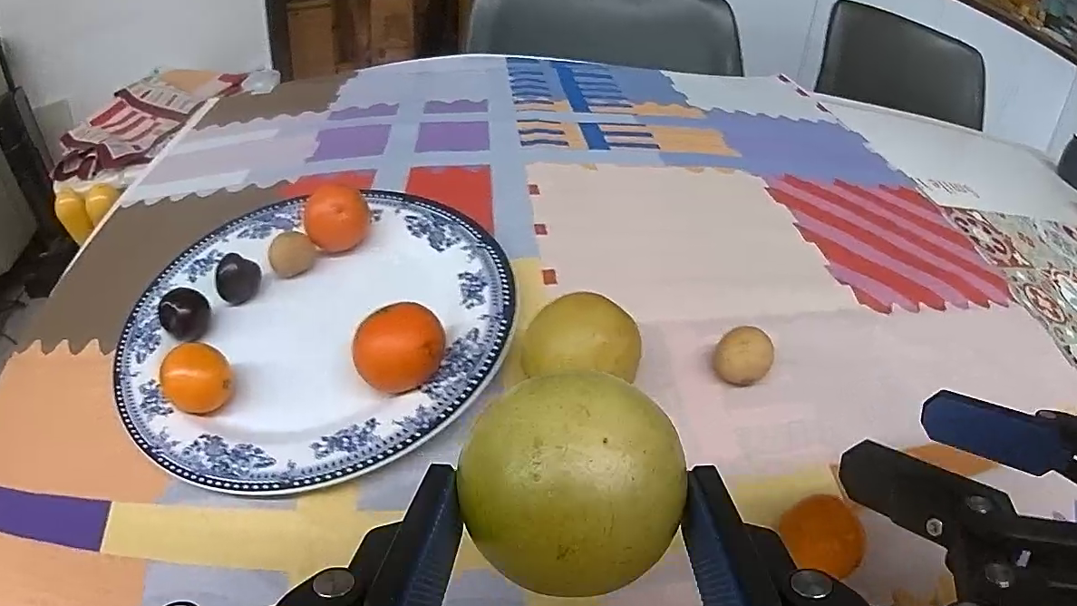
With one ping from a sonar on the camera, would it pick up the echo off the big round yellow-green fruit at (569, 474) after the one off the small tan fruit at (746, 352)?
no
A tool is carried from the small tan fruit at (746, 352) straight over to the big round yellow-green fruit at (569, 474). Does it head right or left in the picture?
left
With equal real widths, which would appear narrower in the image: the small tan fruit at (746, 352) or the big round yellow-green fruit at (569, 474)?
the small tan fruit
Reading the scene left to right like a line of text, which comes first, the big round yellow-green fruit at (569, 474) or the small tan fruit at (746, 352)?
the big round yellow-green fruit
